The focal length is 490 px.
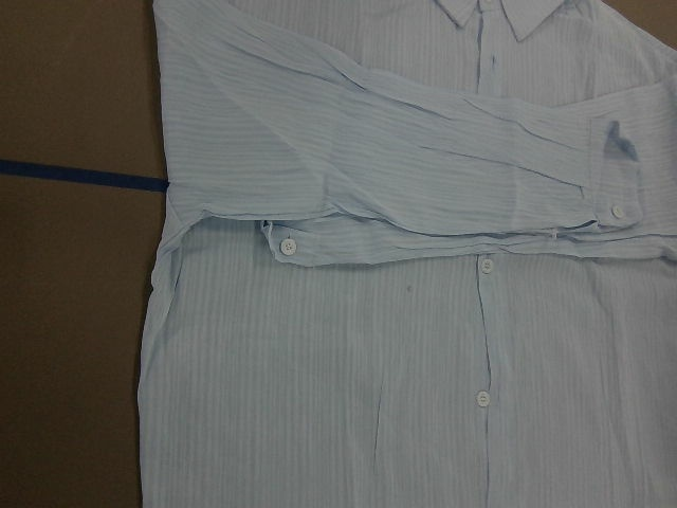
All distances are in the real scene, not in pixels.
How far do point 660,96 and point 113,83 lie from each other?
1.713 ft

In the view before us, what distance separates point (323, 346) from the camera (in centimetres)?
37.4

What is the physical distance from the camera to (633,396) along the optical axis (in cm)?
44.4

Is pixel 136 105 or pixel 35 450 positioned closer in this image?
pixel 35 450

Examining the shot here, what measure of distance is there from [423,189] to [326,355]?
16.0cm

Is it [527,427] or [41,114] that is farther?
[527,427]

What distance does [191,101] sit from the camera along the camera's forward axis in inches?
14.66

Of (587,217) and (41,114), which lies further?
(587,217)

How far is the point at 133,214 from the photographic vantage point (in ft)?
1.148

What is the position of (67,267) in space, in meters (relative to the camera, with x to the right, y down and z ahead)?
(-0.184, 0.007, 0.333)

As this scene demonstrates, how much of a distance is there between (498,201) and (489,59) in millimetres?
135

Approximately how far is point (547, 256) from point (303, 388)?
0.811 ft

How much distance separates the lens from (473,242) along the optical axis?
0.421m

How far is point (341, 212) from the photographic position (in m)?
0.391

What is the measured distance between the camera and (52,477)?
1.029 ft

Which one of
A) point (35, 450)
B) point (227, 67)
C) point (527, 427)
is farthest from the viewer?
point (527, 427)

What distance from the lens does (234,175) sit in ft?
1.225

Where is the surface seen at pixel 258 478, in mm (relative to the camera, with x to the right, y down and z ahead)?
(-57, 157, 348)

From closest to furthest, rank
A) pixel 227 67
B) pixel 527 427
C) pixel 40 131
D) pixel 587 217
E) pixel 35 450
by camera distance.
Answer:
pixel 35 450, pixel 40 131, pixel 227 67, pixel 527 427, pixel 587 217

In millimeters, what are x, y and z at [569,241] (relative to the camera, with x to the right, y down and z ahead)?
(210, -14, 448)

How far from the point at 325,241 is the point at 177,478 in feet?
0.645

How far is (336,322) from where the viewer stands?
38.0 centimetres

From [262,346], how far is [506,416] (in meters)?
0.210
